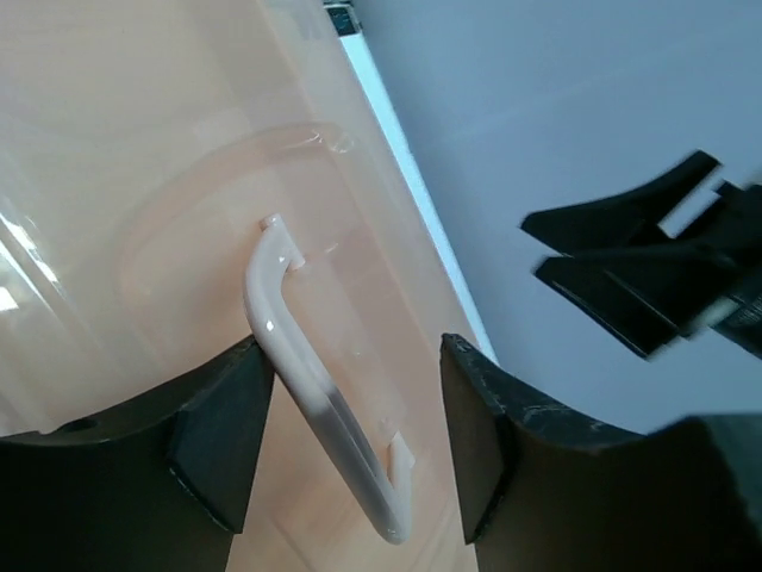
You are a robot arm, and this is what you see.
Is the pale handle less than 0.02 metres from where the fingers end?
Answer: Nope
